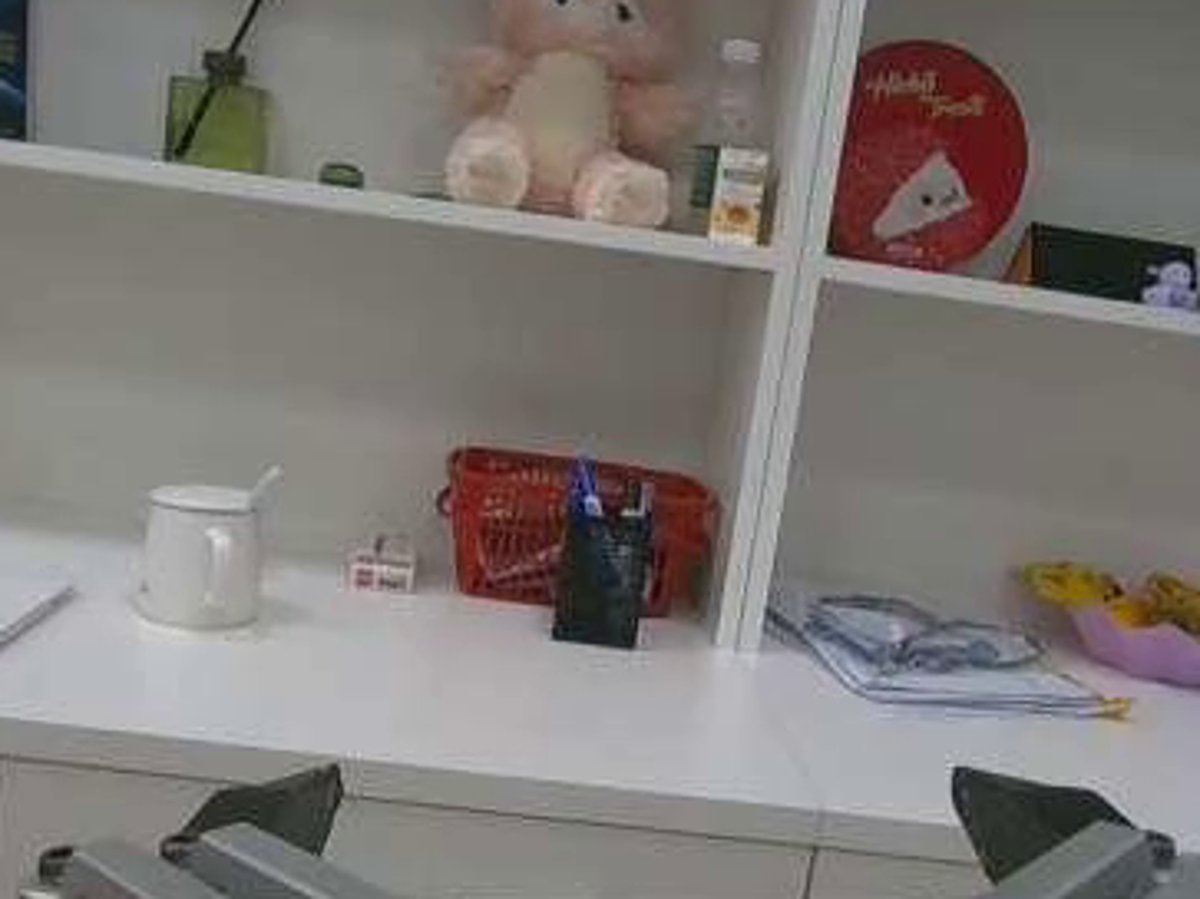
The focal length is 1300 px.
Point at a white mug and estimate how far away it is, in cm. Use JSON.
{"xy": [200, 553], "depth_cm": 96.6}
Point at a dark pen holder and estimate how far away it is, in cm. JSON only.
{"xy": [603, 573], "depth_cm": 107.8}
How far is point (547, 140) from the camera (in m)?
1.147
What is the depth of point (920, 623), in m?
1.138
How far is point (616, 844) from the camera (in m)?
0.796
